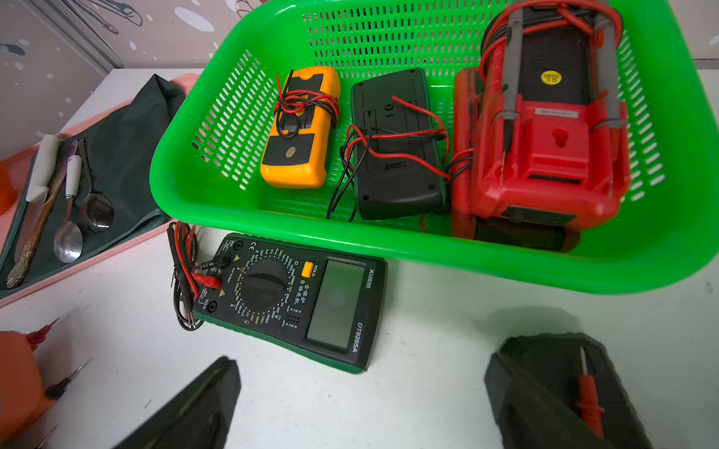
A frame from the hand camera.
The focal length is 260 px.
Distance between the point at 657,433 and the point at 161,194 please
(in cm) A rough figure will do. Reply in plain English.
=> Straight line: 37 cm.
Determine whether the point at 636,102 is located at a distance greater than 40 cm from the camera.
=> No.
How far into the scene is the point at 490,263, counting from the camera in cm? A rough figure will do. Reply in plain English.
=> Looks like 13 cm.
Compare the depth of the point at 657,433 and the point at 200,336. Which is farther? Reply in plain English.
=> That's the point at 200,336.
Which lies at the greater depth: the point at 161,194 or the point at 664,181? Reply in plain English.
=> Looks like the point at 161,194.
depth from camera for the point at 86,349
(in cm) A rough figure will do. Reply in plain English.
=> Roughly 27 cm.
